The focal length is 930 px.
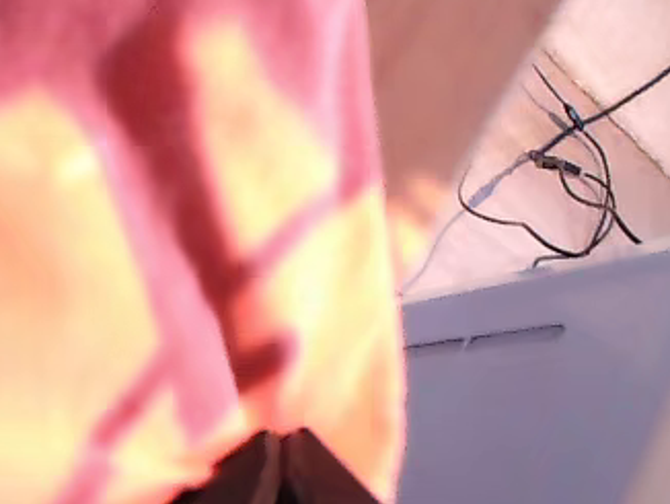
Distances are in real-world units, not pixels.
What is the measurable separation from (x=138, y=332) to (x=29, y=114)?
0.027m

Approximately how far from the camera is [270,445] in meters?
0.122

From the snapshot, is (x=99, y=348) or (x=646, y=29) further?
(x=646, y=29)

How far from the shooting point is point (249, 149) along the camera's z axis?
0.117 metres

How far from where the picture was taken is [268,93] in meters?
0.118

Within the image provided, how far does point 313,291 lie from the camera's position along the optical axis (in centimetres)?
12.4

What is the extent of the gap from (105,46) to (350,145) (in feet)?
0.126

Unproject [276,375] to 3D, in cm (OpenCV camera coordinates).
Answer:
(-0.8, 1.6, 12.0)

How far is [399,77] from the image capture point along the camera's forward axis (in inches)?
6.40

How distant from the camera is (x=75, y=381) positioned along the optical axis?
0.099 meters

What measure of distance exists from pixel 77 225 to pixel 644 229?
147.2 cm

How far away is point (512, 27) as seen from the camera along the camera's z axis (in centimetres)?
17.8

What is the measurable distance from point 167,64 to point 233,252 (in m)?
0.024

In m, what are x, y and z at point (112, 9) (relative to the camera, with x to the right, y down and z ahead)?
(-0.026, -0.028, 0.105)

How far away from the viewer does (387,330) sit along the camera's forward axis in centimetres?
13.6

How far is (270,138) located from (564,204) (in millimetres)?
1324

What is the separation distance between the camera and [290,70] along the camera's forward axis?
0.120 metres

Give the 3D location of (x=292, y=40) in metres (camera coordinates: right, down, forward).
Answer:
(-0.005, -0.027, 0.120)

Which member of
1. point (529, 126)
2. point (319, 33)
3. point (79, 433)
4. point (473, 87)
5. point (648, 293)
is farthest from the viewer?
point (529, 126)

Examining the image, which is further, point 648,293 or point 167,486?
point 648,293

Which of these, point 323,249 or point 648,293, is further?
point 648,293

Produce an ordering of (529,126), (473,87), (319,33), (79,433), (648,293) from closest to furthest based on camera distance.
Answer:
(79,433) < (319,33) < (473,87) < (648,293) < (529,126)
